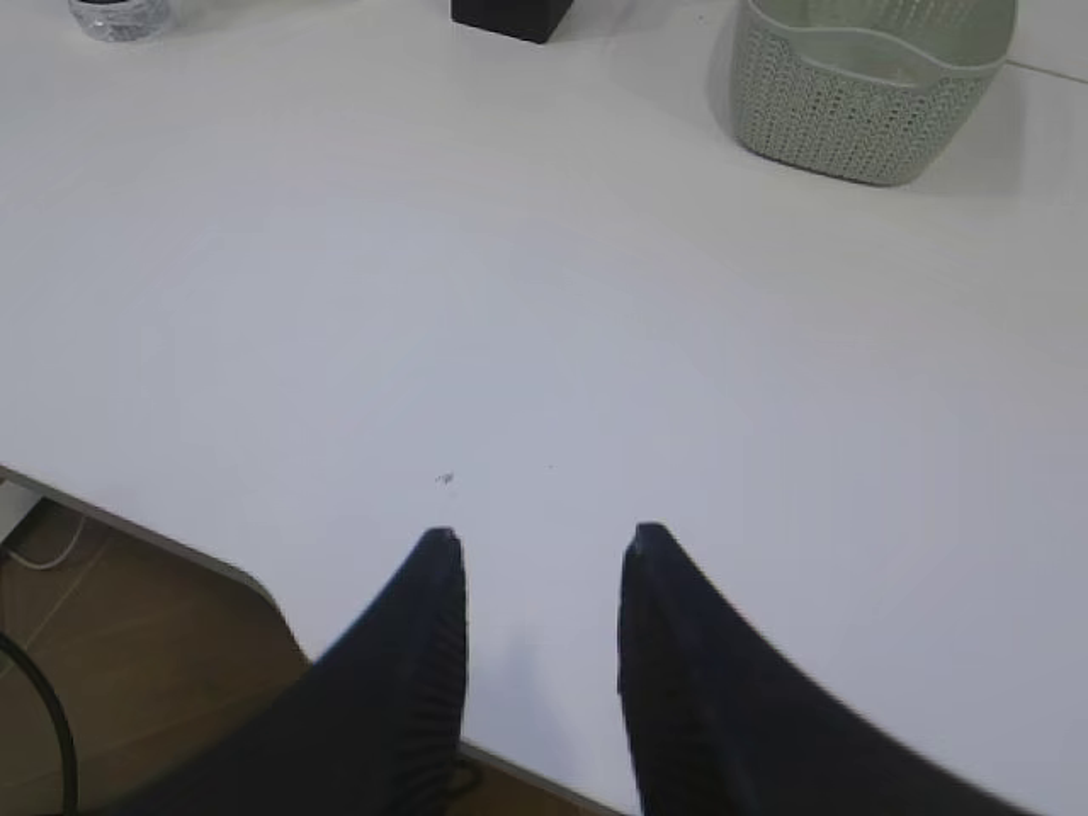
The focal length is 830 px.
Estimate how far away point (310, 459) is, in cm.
37.6
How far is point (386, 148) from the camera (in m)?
0.515
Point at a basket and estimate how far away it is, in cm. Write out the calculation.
Position in the image: (852, 89)
Edges: (731, 92), (983, 92)
Apparent size = 983 − 731 = 252 px
Actual size ≈ 13.9 cm
Distance = focal length × actual size / apparent size = 830 × 13.9 / 252 = 45.8 cm
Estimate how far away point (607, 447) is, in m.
0.389
